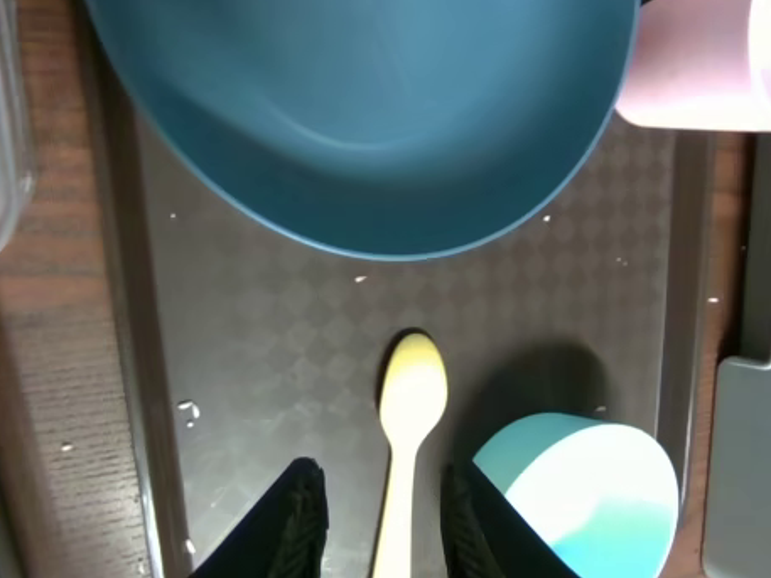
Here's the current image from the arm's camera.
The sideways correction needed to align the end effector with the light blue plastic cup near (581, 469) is 11.5 cm right.
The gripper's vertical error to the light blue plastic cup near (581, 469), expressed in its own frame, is 15.2 cm down.
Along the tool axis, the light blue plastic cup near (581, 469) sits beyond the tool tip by 16.1 cm.
